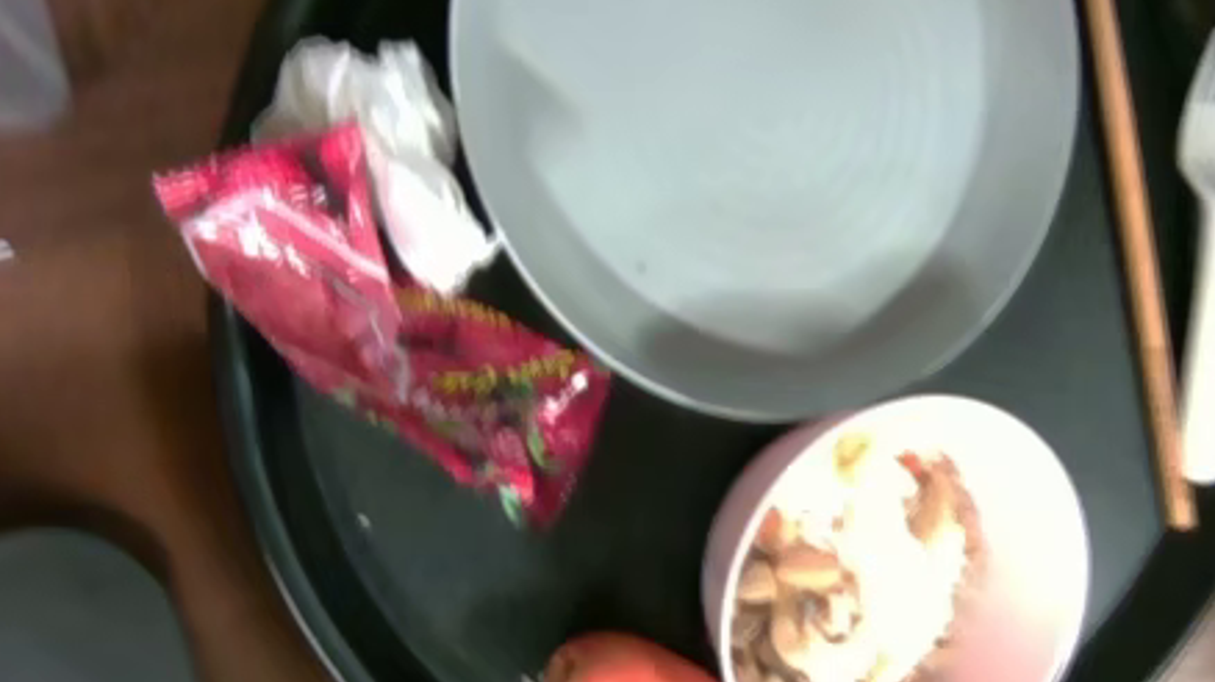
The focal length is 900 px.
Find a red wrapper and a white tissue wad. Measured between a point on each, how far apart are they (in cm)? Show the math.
Red wrapper: at (492, 395), depth ≈ 23.4 cm
White tissue wad: at (345, 84), depth ≈ 19.2 cm
Offset in the image plane ≈ 6.9 cm
Depth offset = 23.4 - 19.2 = 4.2 cm
Distance = √(offset in the image plane² + depth offset²) = √(6.9² + 4.2²) = 8.1 cm
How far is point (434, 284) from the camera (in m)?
0.216
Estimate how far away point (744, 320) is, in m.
0.270
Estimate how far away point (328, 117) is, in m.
0.190
